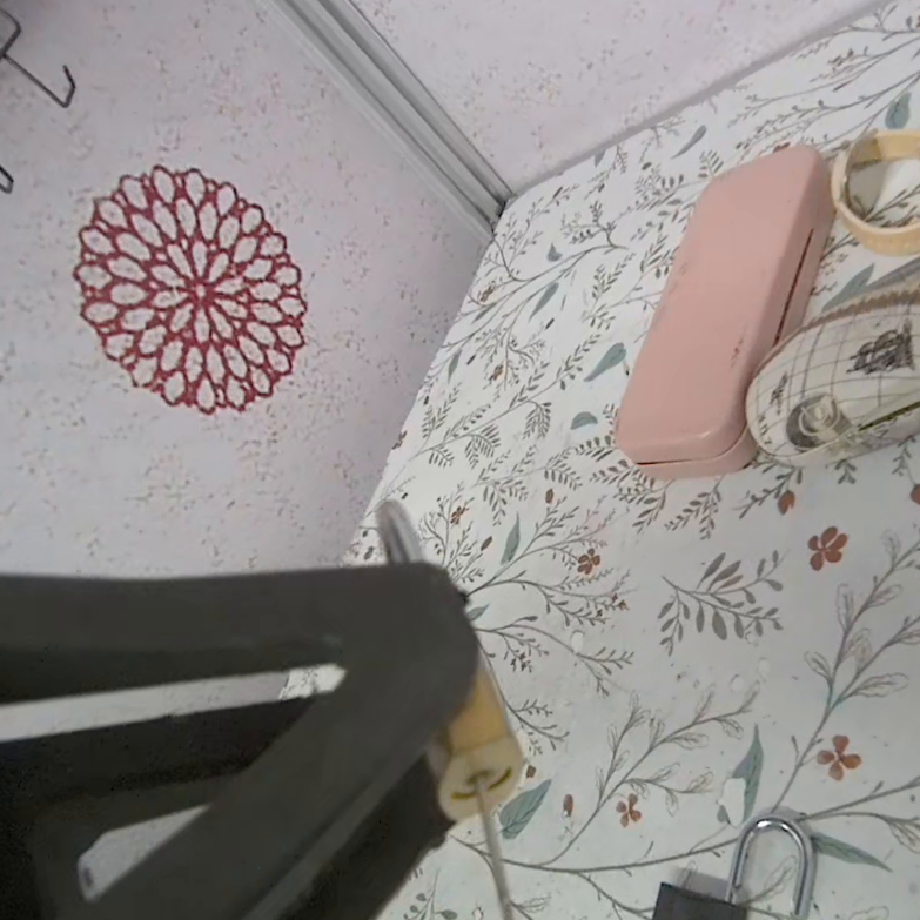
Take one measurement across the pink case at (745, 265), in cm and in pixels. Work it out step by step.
Physical size ≈ 16.9 cm
Edge pixels: (668, 478), (789, 146)
Size in pixels = sqrt((789 - 668)^2 + (478 - 146)^2) = 353 px
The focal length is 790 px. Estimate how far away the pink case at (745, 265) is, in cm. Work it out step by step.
Distance = focal length * physical size / size in pixels = 790 * 16.9 / 353 = 37.8 cm
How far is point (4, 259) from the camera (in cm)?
52.3
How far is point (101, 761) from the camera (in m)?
0.107
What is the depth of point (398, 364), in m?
0.719
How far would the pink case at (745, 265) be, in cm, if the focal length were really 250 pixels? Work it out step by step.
Distance = focal length * physical size / size in pixels = 250 * 16.9 / 353 = 12.0 cm
